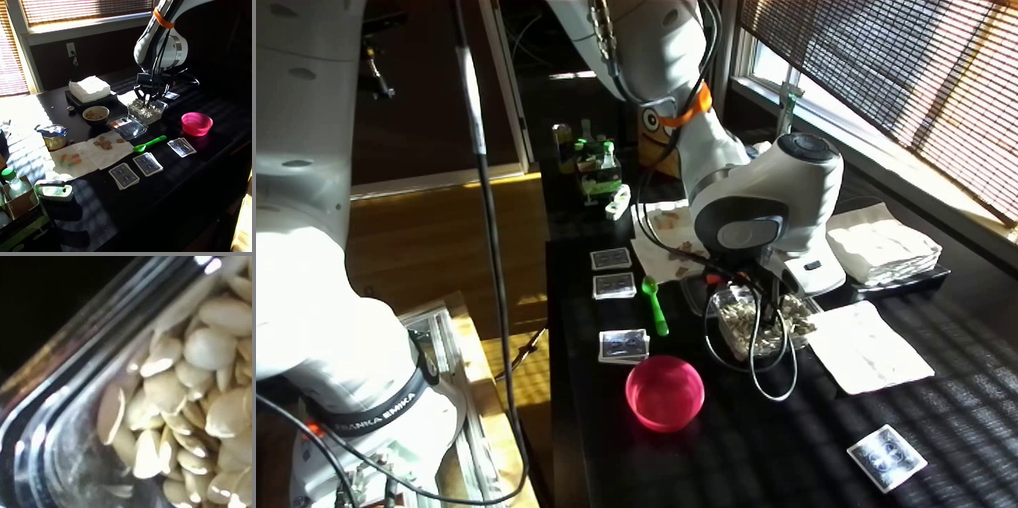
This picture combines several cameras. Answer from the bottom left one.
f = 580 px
Checking: how far is point (89,328) from point (139,419), in centimetres?
=> My estimate is 4.7 centimetres.
How far does the camera sit from point (89,328), in centimetres?
=> Approximately 12.9 centimetres.
Depth estimate for point (243,264), please. I need it in centimetres.
=> Around 13.9 centimetres.
Is point (139,419) more than 40 centimetres from where the picture was taken? Reply YES or NO.
=> NO
